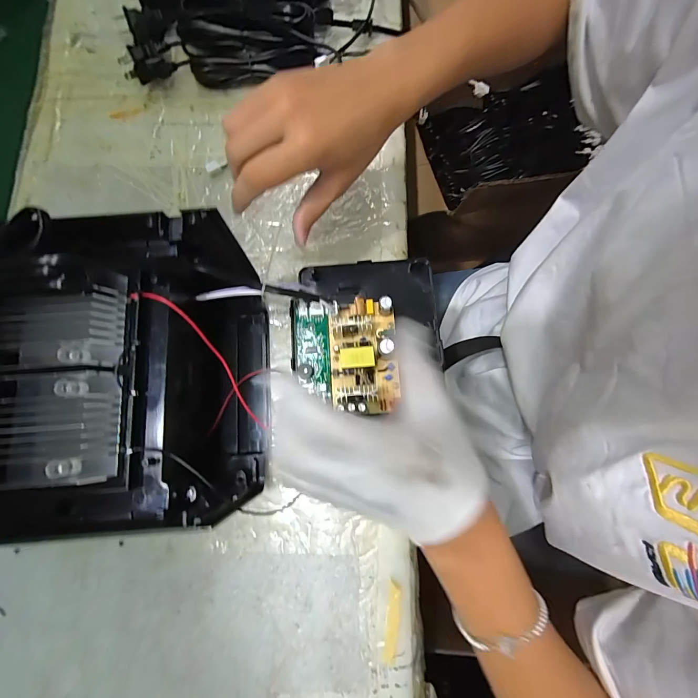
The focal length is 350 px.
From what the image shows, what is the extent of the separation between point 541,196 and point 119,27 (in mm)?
647

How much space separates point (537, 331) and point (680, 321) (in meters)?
0.133

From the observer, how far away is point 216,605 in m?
0.299

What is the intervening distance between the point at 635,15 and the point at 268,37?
33.0cm

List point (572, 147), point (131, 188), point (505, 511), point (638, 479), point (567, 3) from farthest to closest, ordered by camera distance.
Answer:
point (572, 147) > point (505, 511) > point (131, 188) > point (567, 3) > point (638, 479)

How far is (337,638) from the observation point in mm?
290

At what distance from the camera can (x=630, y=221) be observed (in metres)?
0.231

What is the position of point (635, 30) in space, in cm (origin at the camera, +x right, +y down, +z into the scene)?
(20.2, -22.5, 24.9)

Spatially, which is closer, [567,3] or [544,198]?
[567,3]

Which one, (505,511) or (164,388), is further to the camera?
(505,511)

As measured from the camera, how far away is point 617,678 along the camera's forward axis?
220 millimetres

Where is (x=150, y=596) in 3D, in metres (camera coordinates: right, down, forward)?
(-0.169, 0.211, 0.300)

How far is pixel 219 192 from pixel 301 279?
0.137 metres

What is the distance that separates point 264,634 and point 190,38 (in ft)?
1.937

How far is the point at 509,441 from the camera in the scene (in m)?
0.397

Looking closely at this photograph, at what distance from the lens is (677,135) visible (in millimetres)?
216

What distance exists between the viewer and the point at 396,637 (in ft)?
0.954

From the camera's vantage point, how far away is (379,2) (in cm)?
41.4

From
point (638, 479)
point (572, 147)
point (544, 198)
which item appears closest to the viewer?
point (638, 479)

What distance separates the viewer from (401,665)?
0.285 metres

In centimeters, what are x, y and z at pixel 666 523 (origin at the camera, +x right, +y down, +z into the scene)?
(16.8, 9.2, 18.6)

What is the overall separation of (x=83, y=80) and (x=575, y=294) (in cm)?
55.3

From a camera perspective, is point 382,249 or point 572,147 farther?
point 572,147
